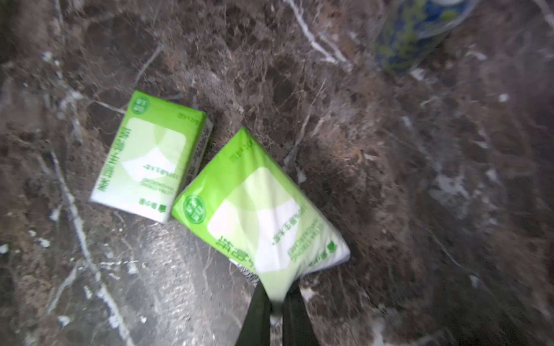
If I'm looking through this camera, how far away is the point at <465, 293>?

The distance from the camera to the point at <465, 293> is 14 cm.

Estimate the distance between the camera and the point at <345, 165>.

The depth of the point at <345, 165> is 15 cm.

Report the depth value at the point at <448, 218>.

The camera sees the point at <448, 218> at a depth of 14 cm.

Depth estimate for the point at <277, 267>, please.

Measured from the camera, the point at <277, 267> is 8 cm away.

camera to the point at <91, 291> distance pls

The point at <91, 291> has a depth from the camera of 14 cm.

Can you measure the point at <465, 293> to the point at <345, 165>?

The point at <345, 165> lies at a distance from the point at <465, 293> of about 12 cm.

